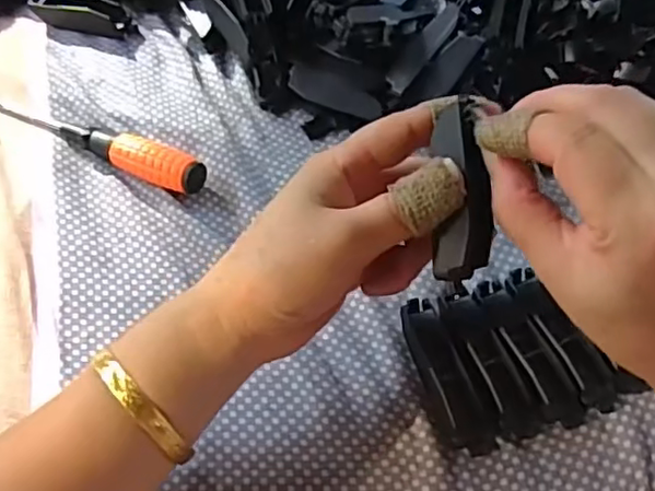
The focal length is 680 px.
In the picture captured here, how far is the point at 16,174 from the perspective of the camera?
0.40 metres

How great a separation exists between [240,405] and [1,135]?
232 millimetres

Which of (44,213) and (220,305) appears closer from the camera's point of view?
(220,305)

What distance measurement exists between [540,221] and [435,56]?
0.18 m

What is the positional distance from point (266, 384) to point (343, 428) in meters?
0.04

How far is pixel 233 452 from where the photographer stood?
0.31 m

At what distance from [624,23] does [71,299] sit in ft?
1.18

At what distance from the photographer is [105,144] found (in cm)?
38.9

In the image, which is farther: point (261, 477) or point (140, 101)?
point (140, 101)

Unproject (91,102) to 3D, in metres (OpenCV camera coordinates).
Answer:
(-0.145, -0.088, 0.420)

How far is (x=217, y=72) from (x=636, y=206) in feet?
0.98

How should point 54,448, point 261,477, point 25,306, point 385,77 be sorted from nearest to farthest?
point 54,448 < point 261,477 < point 25,306 < point 385,77

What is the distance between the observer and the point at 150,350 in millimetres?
254

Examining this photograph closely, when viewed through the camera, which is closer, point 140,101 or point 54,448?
point 54,448

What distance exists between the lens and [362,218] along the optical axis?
24.9 cm

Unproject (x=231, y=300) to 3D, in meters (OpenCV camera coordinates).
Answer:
(-0.035, 0.020, 0.251)

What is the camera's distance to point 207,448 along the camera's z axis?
310 millimetres

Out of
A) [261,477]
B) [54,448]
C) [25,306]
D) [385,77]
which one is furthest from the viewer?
[385,77]

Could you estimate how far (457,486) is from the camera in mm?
296

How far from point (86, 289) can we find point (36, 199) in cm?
6.8

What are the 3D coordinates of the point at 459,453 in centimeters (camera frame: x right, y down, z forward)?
(5.9, 9.3, 30.4)

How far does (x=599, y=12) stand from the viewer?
0.42 m

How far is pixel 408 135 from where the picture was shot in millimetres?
272
